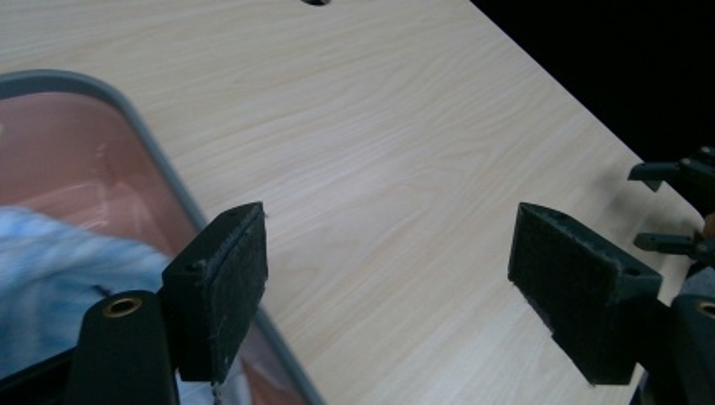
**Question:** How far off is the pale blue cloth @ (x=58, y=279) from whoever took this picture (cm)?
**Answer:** 16.4 centimetres

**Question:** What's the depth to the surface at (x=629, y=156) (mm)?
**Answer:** 482 millimetres

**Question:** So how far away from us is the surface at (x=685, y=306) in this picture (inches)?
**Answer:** 2.4 inches

